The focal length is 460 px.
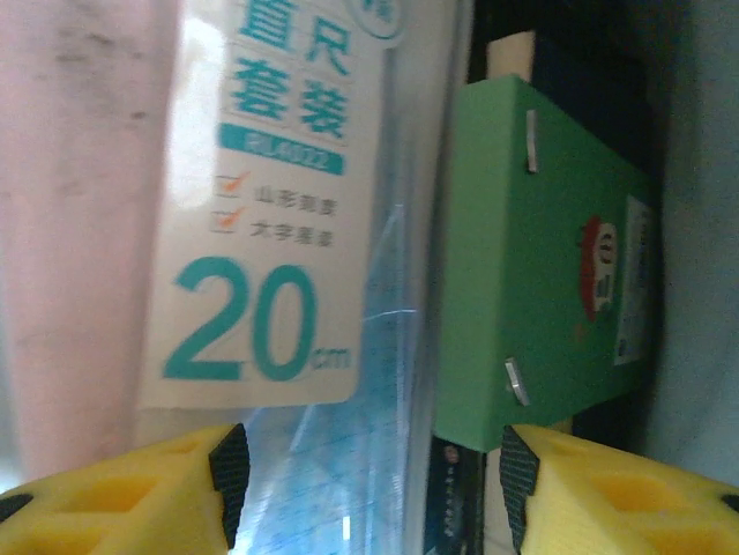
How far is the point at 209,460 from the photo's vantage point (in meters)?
0.075

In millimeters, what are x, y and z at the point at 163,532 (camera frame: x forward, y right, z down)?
(58, -26, 32)

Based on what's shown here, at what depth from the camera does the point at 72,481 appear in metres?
0.067

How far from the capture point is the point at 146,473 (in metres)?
0.071

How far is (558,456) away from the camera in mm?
75

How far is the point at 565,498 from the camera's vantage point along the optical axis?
6.6 centimetres

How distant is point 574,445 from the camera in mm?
80

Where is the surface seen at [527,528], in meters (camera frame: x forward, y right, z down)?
(0.081, 0.029, 0.045)

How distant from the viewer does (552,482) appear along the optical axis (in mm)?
70

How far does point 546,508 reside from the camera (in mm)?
72

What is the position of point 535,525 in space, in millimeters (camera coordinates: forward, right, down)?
(77, 29, 42)

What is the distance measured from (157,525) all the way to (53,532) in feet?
0.043

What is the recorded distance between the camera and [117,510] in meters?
0.071
